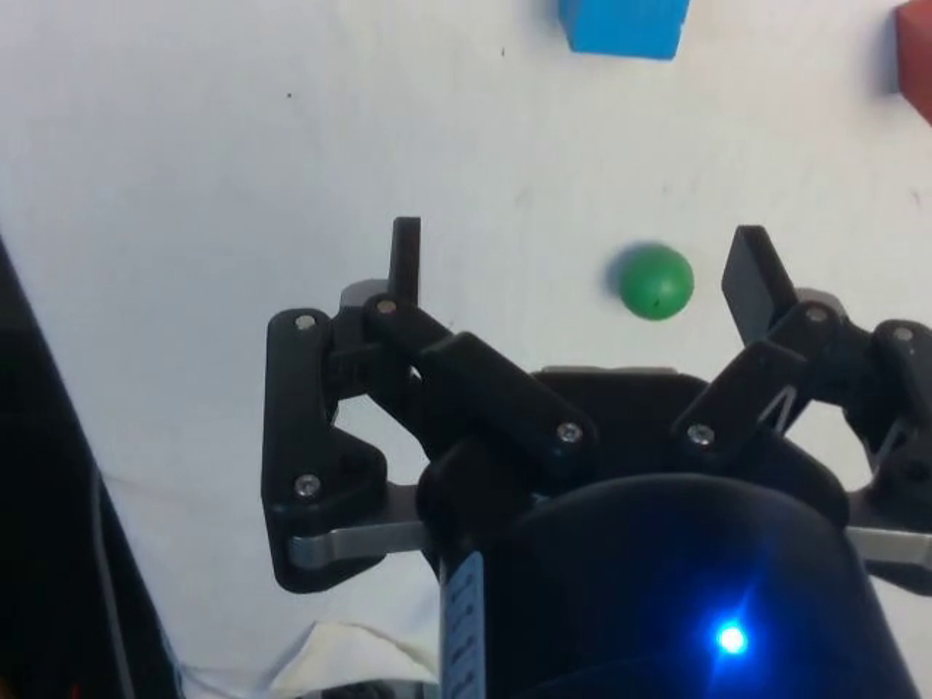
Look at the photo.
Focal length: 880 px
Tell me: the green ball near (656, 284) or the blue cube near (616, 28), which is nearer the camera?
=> From the camera's viewpoint, the closer of the green ball near (656, 284) and the blue cube near (616, 28) is the blue cube.
